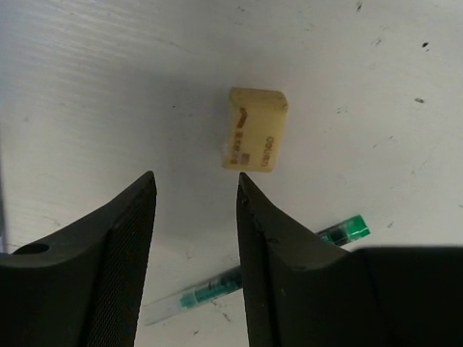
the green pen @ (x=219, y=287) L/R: right
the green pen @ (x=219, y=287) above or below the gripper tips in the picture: below
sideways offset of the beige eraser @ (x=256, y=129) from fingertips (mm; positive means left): -24
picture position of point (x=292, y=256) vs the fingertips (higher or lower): lower
